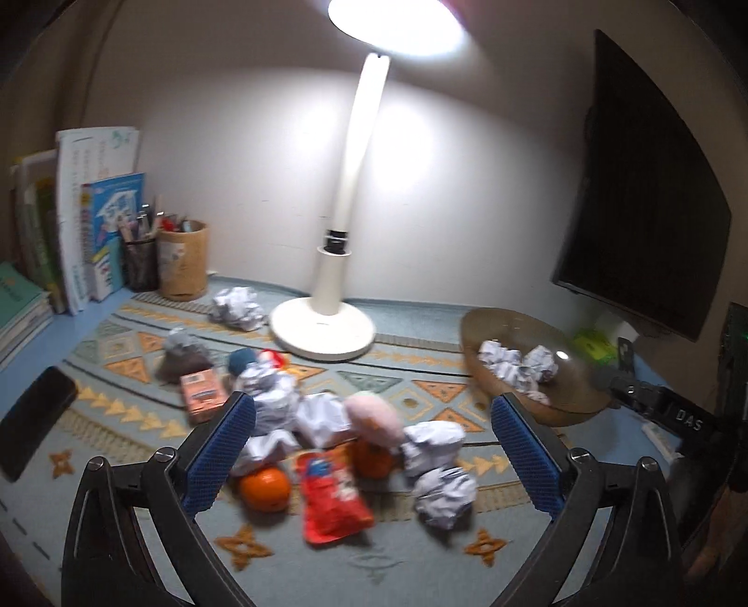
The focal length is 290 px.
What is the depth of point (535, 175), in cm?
42.8
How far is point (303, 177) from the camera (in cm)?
42.4
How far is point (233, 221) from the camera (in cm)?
44.7
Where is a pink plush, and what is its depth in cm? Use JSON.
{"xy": [375, 420], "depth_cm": 19.4}
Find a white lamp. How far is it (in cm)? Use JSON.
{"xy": [320, 327], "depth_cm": 41.4}
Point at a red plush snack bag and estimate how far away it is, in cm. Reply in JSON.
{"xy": [336, 513], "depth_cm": 17.3}
